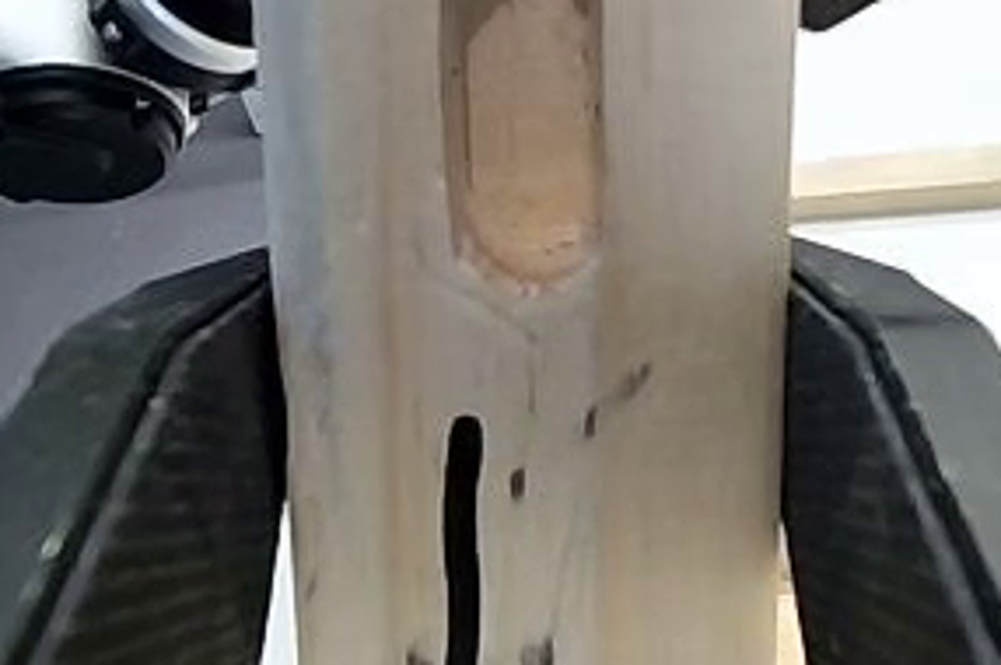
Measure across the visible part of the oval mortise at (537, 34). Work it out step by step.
Physical size ≈ 1.1 cm
Opposite edges: (441, 36), (598, 33)
Apparent size = √((598 - 441)² + (36 - 33)²) = 157 px
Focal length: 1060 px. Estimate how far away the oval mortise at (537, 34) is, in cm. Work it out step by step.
Depth = focal length × physical size / apparent size = 1060 × 1.1 / 157 = 7.4 cm
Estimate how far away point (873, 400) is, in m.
0.069
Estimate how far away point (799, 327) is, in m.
0.079
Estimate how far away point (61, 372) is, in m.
0.073
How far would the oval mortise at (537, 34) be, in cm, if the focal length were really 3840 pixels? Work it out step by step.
Depth = focal length × physical size / apparent size = 3840 × 1.1 / 157 = 26.9 cm
